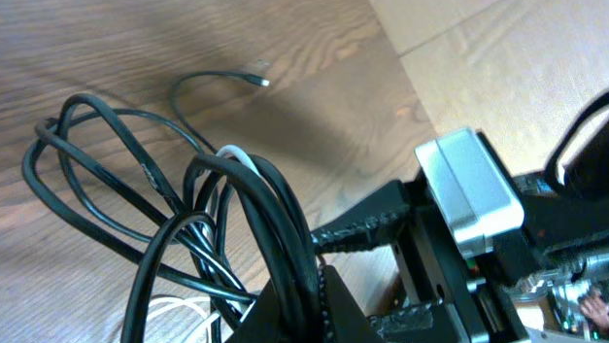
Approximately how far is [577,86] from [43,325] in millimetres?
931

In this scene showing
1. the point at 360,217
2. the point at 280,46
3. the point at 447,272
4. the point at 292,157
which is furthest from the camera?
the point at 280,46

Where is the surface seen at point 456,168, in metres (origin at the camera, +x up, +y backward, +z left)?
(0.001, -0.111, -0.054)

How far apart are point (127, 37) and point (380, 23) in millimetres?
646

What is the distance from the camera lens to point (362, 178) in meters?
0.568

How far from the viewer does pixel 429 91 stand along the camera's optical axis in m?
0.825

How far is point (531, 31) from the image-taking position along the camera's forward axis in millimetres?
651

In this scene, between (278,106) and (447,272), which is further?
(278,106)

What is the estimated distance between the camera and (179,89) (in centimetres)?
36.1

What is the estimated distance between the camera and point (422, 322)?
144 millimetres

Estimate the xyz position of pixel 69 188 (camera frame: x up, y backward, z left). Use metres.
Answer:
(-0.015, -0.266, 0.199)

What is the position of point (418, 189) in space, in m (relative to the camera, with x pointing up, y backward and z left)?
(-0.011, -0.183, -0.066)

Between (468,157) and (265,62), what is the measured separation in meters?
0.412

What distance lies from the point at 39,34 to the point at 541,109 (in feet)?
2.932

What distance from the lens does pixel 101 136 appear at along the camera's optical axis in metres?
0.293

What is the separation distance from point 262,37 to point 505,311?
18.16 inches

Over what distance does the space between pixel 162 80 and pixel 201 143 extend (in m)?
0.081

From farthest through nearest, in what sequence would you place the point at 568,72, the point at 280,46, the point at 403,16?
the point at 403,16
the point at 568,72
the point at 280,46

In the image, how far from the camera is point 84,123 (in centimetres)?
28.6

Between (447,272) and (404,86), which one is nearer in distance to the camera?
(447,272)

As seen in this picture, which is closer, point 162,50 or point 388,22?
point 162,50

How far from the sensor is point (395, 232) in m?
0.194

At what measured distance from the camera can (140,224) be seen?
29.6cm
